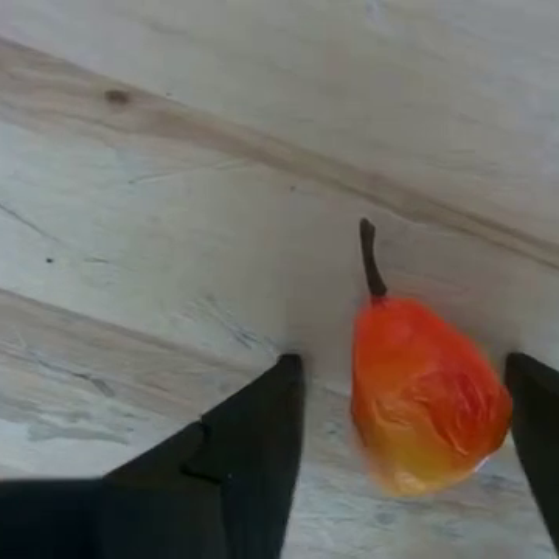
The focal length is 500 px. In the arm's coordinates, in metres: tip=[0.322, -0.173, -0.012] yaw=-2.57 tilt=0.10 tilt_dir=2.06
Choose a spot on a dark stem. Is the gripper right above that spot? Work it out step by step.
Dark stem: at (376, 286)
Going straight down, the gripper lands at: (401, 372)
Offset right in the picture ~ -0.006 m
Offset up in the picture ~ 0.022 m
Picture right, in the arm's axes = (cos(yaw), sin(yaw)) = (cos(-2.57), sin(-2.57)) = (-0.841, -0.541)
Picture up, in the arm's axes = (-sin(yaw), cos(yaw)) = (0.541, -0.841)
Move = offset right * picture right + offset up * picture up = -0.006 * (-0.841, -0.541) + 0.022 * (0.541, -0.841) = (0.017, -0.015) m
New position = tip + move = (0.322, -0.173) + (0.017, -0.015) = (0.339, -0.188) m
Length of the move = sqrt(0.017**2 + (-0.015)**2) = 0.023 m
Lined up (within 0.02 m)? 0.023 >= 0.02, so no
